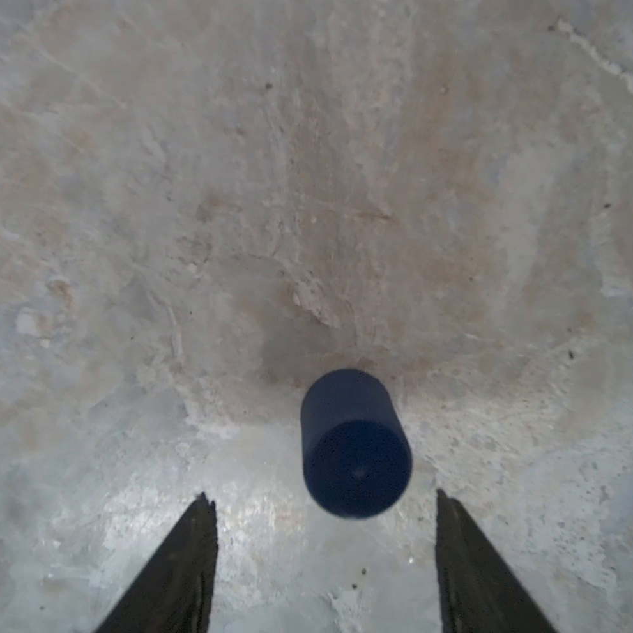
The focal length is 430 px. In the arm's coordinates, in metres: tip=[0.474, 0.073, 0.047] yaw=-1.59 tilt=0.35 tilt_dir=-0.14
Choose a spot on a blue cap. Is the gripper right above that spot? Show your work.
Blue cap: pixel (354, 443)
Where the gripper would land: (318, 517)
Offset right in the picture ≈ 0.008 m
Offset up in the picture ≈ 0.016 m
Picture right, in the arm's axes = (cos(yaw), sin(yaw)) = (cos(-1.59), sin(-1.59)) = (-0.019, -1.000)
Picture up, in the arm's axes = (-sin(yaw), cos(yaw)) = (1.000, -0.019)
Move = offset right × picture right + offset up × picture up = 0.008 × (-0.019, -1.000) + 0.016 × (1.000, -0.019) = (0.016, -0.008) m
Goal = tip + move = (0.474, 0.073) + (0.016, -0.008) = (0.490, 0.065) m
Length of the move = √(0.016² + (-0.008)²) = 0.018 m
Lined up (within 0.02 m)? 0.018 < 0.02, so yes
